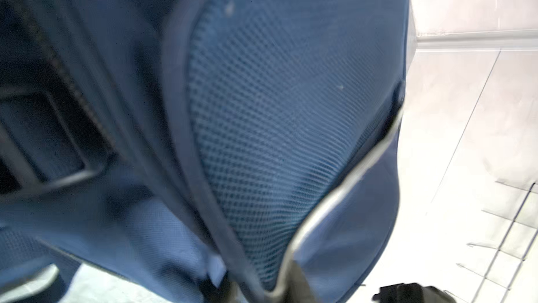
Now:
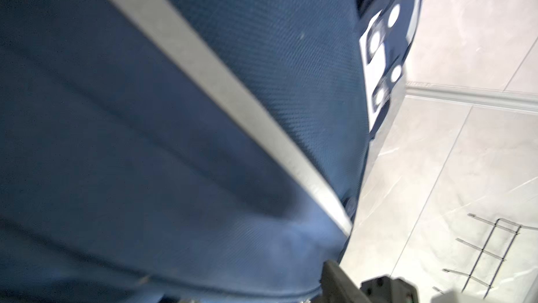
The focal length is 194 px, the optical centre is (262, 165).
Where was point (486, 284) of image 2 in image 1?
[519, 256]
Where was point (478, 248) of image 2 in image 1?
[509, 218]
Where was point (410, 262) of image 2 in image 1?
[429, 237]
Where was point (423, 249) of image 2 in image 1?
[444, 223]
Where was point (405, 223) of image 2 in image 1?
[422, 196]
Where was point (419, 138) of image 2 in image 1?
[435, 98]
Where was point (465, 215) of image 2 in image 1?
[492, 182]
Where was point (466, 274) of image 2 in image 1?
[495, 248]
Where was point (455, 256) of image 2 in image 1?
[481, 229]
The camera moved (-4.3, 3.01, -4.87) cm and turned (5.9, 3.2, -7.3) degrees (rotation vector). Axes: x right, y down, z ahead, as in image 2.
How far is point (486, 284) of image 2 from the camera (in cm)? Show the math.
In image 1: (519, 256)
Lens distortion: small, but non-square pixels can throw off triangulation
Depth ≈ 53.7 cm
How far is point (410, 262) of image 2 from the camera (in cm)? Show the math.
In image 1: (429, 237)
Lens distortion: small, but non-square pixels can throw off triangulation
Depth ≈ 65.0 cm
